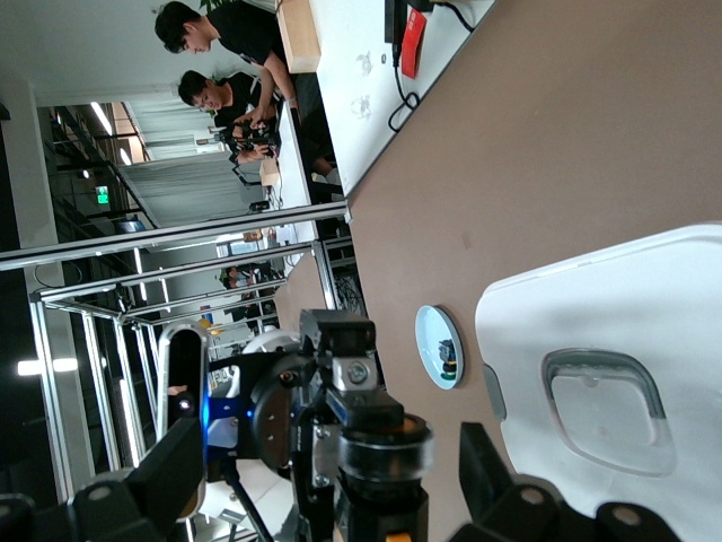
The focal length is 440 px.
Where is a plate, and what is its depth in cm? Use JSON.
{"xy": [437, 338], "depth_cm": 94.8}
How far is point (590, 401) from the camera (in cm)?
35.0
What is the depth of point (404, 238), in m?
1.065
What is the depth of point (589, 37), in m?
0.473
